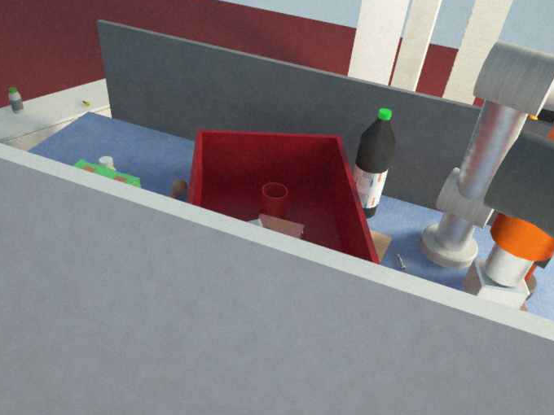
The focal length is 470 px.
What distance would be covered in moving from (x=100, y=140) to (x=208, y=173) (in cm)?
41.3

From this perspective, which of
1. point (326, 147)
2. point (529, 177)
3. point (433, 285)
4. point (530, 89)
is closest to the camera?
point (433, 285)

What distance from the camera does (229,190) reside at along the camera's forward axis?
136.6 centimetres

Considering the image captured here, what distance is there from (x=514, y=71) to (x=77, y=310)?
805mm

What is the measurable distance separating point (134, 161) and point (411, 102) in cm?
84.1

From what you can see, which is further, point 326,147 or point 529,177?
point 326,147

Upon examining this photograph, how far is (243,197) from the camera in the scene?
4.414 feet

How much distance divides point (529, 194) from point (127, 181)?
2.556 feet

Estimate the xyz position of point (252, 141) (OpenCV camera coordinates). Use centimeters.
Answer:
(-6.7, -18.4, 131.0)

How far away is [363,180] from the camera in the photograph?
1244 mm

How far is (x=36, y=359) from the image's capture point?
726 millimetres

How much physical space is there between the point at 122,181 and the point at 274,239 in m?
0.681

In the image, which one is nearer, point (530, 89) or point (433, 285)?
point (433, 285)

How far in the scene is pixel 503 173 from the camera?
0.459 meters

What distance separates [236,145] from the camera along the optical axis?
4.314 ft

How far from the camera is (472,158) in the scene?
1.017m

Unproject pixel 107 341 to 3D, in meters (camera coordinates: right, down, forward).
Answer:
(-0.218, 0.173, 0.603)

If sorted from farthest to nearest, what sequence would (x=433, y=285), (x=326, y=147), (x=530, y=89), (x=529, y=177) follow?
(x=326, y=147)
(x=530, y=89)
(x=529, y=177)
(x=433, y=285)

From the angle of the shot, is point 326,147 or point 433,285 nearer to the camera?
point 433,285

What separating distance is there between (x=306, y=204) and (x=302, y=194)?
0.045 m

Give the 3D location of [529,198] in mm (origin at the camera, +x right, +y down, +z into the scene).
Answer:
(239, -9, 451)

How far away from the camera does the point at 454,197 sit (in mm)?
1106

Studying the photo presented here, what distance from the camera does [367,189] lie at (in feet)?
4.122
